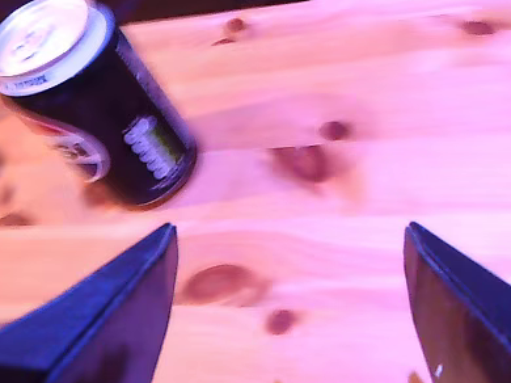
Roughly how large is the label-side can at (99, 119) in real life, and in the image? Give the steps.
True size ~ 12.3 cm
Edge pixels: (23, 5), (155, 202)
Size in the image = sqrt((155 - 23)**2 + (202 - 5)**2) = 237 px
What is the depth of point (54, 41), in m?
0.27
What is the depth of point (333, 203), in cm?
30.4
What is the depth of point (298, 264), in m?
0.29
